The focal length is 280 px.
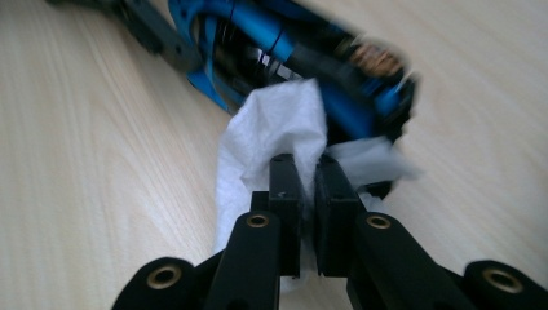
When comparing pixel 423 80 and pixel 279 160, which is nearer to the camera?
pixel 279 160

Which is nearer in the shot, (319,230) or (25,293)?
(319,230)

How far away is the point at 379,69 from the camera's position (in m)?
0.109

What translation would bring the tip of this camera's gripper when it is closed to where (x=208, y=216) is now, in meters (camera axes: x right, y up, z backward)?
(-0.040, -0.023, -0.024)

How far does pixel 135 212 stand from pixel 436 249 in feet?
0.469

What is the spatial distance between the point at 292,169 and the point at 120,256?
0.097 metres

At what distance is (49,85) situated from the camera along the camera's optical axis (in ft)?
0.589

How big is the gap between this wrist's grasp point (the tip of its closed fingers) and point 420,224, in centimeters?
6.8

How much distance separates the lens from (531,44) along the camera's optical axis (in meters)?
0.179

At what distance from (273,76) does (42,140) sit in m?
0.139

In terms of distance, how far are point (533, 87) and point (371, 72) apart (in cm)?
12.7

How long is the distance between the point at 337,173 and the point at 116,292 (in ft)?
0.363

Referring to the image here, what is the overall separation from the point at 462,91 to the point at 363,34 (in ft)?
0.234

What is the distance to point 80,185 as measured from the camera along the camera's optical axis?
0.480ft

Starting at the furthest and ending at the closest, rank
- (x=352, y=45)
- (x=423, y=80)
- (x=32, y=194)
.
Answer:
(x=423, y=80), (x=32, y=194), (x=352, y=45)

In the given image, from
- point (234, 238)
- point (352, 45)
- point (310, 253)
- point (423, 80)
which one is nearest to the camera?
point (234, 238)

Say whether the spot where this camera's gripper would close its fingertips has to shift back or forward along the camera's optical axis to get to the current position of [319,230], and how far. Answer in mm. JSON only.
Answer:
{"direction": "back", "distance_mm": 34}

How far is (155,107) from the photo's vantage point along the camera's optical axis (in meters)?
0.168

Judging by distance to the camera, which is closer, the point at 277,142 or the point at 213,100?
the point at 277,142

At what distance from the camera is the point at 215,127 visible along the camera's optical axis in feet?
0.526

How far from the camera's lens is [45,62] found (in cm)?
18.9

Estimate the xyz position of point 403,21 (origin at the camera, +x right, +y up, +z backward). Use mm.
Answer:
(91, 93, -194)

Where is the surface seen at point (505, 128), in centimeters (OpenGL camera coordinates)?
(12.7, 1.4, -15.2)

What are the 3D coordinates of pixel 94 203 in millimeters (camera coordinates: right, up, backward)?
(-91, -25, -142)

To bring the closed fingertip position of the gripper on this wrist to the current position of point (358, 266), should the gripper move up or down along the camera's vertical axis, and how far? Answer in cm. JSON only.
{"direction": "down", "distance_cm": 2.1}

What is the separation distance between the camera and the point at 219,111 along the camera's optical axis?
0.541ft

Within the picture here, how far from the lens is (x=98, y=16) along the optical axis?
0.691 ft
